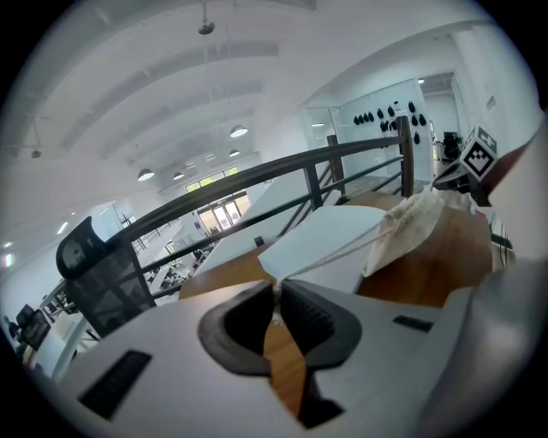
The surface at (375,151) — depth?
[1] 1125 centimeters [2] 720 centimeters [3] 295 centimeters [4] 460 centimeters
3
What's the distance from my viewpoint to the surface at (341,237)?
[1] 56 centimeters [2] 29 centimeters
2
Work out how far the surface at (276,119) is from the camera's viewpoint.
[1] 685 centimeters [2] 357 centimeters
2
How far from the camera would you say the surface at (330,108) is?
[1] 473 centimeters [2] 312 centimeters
2
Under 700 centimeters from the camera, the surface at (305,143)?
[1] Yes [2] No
1
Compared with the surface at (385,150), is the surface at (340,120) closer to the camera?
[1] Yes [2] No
2
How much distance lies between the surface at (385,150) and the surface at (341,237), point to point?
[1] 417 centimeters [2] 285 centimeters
1
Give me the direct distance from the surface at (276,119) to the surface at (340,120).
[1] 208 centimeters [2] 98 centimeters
1
